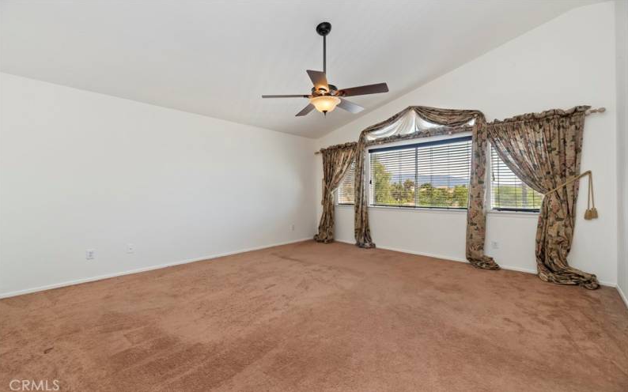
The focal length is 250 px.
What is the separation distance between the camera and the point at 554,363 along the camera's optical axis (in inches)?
65.5

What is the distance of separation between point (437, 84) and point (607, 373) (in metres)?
4.02

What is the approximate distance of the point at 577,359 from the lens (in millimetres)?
1690

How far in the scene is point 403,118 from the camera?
4678 millimetres

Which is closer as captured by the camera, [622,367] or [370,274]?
[622,367]

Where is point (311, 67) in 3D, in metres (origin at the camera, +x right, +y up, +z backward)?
(-0.04, 1.68, -3.31)

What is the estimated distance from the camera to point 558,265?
312cm

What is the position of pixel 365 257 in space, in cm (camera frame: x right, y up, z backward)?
(90, -107, -441)

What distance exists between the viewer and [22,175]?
9.43 feet

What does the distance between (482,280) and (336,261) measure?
200cm

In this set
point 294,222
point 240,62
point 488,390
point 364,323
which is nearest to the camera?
point 488,390

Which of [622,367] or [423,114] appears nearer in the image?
[622,367]

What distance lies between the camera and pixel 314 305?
2.55 metres

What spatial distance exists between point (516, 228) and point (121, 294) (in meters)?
5.14

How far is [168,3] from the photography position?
84.3 inches

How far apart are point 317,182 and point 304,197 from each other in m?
0.56

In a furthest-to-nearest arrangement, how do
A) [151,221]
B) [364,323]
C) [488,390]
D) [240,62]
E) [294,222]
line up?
[294,222] > [151,221] > [240,62] > [364,323] > [488,390]

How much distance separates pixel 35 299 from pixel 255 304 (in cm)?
244

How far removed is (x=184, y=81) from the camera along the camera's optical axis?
3270 mm

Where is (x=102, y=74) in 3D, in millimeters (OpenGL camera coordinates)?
(-2491, 1428, -2963)

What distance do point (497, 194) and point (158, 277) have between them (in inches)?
198

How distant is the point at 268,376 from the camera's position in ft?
5.13

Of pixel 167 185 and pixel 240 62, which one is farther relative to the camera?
pixel 167 185
